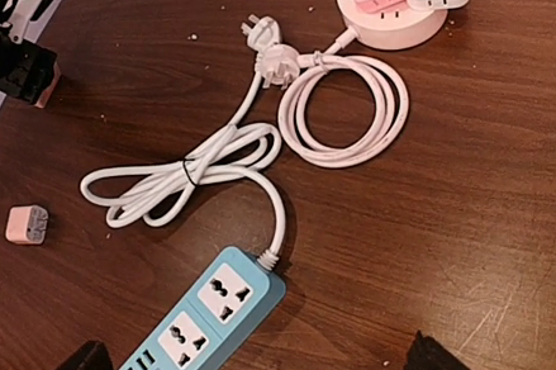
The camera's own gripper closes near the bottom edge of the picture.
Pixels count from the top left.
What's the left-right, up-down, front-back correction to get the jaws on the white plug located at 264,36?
Right 0.3 inches, then up 0.6 inches, then forward 13.4 inches

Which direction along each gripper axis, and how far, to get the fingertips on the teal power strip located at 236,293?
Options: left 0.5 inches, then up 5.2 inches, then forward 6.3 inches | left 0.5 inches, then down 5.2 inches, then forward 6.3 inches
left 0.5 inches, then down 5.2 inches, then forward 6.3 inches

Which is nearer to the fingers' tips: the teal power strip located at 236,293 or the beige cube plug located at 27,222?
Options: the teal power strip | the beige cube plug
the teal power strip

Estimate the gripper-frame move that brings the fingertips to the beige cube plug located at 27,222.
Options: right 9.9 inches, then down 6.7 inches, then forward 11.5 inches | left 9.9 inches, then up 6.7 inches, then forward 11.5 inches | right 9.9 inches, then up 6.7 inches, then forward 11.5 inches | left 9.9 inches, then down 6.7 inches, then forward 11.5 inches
left 9.9 inches, then down 6.7 inches, then forward 11.5 inches

